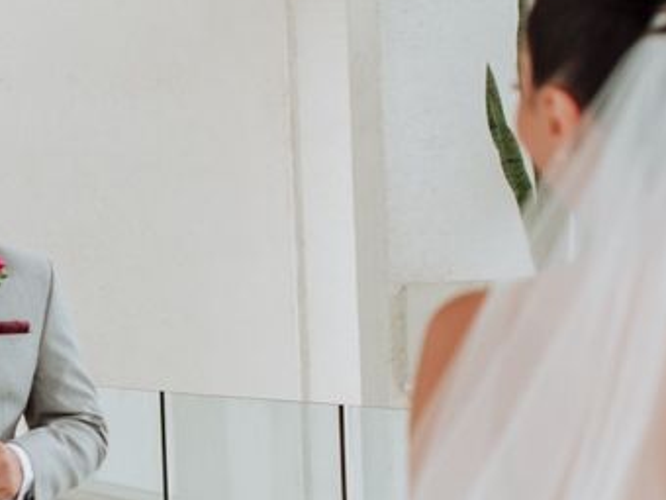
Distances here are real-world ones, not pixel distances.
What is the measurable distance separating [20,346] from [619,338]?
5.04ft

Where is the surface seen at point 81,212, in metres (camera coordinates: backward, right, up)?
(-8.04, -0.92, 0.14)

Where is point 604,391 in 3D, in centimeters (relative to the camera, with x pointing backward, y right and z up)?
(-203, 25, -13)

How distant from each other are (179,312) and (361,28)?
1335mm

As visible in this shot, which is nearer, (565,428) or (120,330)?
(565,428)

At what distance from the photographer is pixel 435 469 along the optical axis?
2.09m

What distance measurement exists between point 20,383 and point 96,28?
15.9 feet

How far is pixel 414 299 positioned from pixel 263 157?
43.1 inches

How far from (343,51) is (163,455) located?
11.3 feet

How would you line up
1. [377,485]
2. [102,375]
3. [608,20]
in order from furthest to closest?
[102,375], [377,485], [608,20]

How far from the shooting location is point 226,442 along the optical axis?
481 centimetres

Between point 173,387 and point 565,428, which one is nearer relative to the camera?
point 565,428

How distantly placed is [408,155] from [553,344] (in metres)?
5.43

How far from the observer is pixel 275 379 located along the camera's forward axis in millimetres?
8246

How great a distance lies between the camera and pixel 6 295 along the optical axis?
131 inches

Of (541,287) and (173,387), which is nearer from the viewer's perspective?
(541,287)

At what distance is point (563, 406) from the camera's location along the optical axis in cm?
206

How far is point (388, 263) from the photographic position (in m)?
7.44

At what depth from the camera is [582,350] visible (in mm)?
2046

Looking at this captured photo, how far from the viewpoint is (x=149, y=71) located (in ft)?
26.7

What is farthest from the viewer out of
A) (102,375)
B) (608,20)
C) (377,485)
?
(102,375)

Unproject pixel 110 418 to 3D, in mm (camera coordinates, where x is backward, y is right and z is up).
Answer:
(-5665, -575, -436)

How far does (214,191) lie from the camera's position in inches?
322
